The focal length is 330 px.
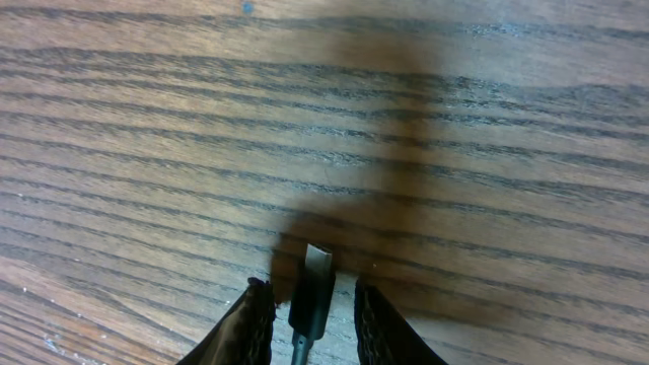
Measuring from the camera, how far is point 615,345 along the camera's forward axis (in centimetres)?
8.6

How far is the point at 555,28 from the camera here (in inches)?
2.85

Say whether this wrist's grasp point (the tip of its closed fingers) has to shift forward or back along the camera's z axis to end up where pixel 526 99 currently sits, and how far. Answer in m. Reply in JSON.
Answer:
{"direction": "back", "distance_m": 0.018}

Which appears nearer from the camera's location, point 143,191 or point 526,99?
point 526,99

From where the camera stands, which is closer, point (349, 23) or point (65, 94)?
point (349, 23)

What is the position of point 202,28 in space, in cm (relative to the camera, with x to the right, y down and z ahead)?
(-3.2, -4.1, 8.8)

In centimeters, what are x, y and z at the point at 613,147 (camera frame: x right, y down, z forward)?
(6.7, -0.8, 7.5)

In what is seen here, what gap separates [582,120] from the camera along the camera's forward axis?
7.5 centimetres

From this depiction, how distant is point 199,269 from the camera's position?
0.106 metres

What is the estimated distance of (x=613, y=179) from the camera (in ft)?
0.253

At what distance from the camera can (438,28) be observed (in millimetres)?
77

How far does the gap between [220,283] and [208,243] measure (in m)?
0.014

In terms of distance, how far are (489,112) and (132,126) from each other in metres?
0.099

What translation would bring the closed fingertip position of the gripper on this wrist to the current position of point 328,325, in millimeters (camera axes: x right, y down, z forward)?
(2, 10, 6)

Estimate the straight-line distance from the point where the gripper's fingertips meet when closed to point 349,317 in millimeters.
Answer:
12

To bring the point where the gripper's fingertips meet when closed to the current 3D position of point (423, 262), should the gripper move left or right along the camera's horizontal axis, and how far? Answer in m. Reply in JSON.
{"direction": "right", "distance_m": 0.028}

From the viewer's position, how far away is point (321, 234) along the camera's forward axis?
0.095m

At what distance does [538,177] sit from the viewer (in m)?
0.080

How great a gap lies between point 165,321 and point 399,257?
8.4 centimetres

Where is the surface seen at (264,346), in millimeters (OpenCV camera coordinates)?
(-14, 40, 79)

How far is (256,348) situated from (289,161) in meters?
0.047

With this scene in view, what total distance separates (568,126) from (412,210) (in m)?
0.041

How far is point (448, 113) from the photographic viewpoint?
0.265 ft

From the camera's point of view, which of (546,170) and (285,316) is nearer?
(546,170)

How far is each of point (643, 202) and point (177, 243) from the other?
12.6cm
